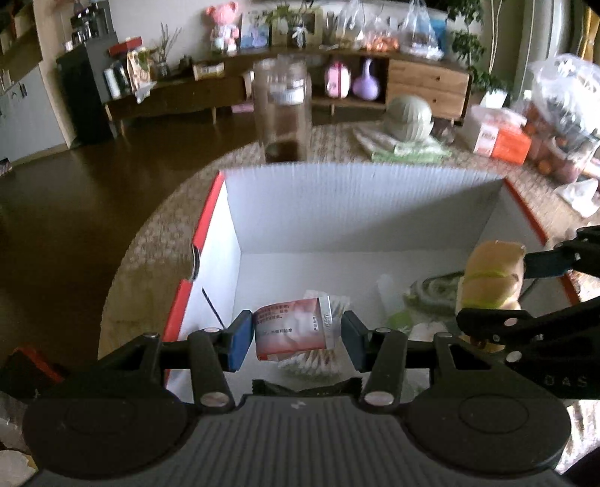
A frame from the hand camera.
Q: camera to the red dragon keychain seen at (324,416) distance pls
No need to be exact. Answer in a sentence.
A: This image doesn't seem to have a red dragon keychain in it.
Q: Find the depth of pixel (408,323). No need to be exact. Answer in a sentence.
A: Pixel (408,323) sits about 23 cm away.
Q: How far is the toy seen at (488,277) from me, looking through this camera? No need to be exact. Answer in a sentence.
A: The camera is 14 cm from the toy seen at (488,277).
